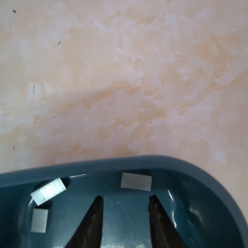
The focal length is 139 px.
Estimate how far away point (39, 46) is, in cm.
13.5
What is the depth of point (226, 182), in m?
0.135
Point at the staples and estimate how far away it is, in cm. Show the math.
Position in the image: (136, 181)
Edge pixels: (121, 179), (151, 183)
Apparent size = sqrt((151 - 121)^2 + (183 - 179)^2) = 30 px
Actual size: about 2.7 cm
Distance from the camera = focal length * actual size / apparent size = 139 * 2.7 / 30 = 12.5 cm
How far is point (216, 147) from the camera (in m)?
0.137
